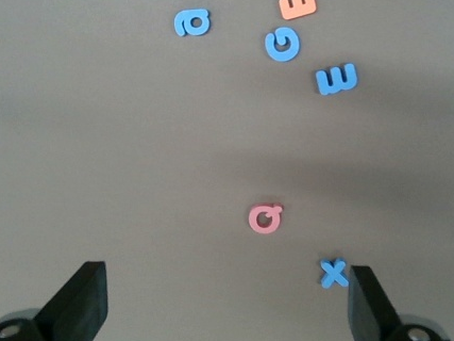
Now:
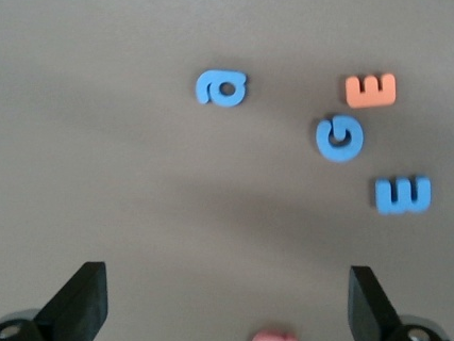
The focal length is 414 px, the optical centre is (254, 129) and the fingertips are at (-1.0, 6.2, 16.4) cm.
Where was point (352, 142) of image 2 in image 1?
[292, 45]
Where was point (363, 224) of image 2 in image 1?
[312, 106]
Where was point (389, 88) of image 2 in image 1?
[310, 1]
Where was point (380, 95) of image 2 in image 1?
[304, 7]
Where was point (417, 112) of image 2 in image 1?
[334, 15]
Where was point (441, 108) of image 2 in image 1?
[351, 9]
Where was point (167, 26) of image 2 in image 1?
out of view
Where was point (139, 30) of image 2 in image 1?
out of view
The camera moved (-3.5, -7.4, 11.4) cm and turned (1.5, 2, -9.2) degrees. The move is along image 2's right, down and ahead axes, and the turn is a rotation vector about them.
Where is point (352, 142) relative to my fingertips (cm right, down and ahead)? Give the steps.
Same point in image 1: (292, 45)
Lens distortion: small
Corrected for the turn = (292, 45) rotated by (-1.5, -2, 9.2) degrees = (289, 62)
Shift in y = 62 - 142 = -80 px
Pixels from centre = 62 - 129 = -67 px
Depth = (focal length * move down - pixels from centre * move ahead) / shift = (414 * (-7.4) - (-67) * 11.4) / (-80) = (-3063.6 - (-763.8)) / (-80) = -2299.8 / (-80) = 28.7 cm
Right of the camera = (x - centre x) * depth / focal length = (352 - 254) * 28.7 / 414 = 6.8 cm
Down from the camera = (y - centre y) * depth / focal length = (142 - 129) * 28.7 / 414 = 0.9 cm
From the fingertips = (right, down, depth) - fingertips = (6.8, 0.9, 28.7) - (-1.0, 6.2, 16.4) = (7.8, -5.3, 12.3) cm
Would the fingertips close on that exact spot? no
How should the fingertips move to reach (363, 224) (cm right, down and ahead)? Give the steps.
Same point in image 1: (312, 106)
Lens distortion: small
Corrected for the turn = (312, 106) rotated by (-1.5, -2, 9.2) degrees = (299, 125)
Shift in y = 125 - 224 = -99 px
Pixels from centre = 125 - 129 = -4 px
Depth = (focal length * move down - pixels from centre * move ahead) / shift = (414 * (-7.4) - (-4) * 11.4) / (-99) = (-3063.6 - (-45.6)) / (-99) = -3018 / (-99) = 30.5 cm
Right of the camera = (x - centre x) * depth / focal length = (363 - 254) * 30.5 / 414 = 8.0 cm
Down from the camera = (y - centre y) * depth / focal length = (224 - 129) * 30.5 / 414 = 7.0 cm
From the fingertips = (right, down, depth) - fingertips = (8.0, 7.0, 30.5) - (-1.0, 6.2, 16.4) = (9.0, 0.8, 14.1) cm
Would the fingertips close on that exact spot? no
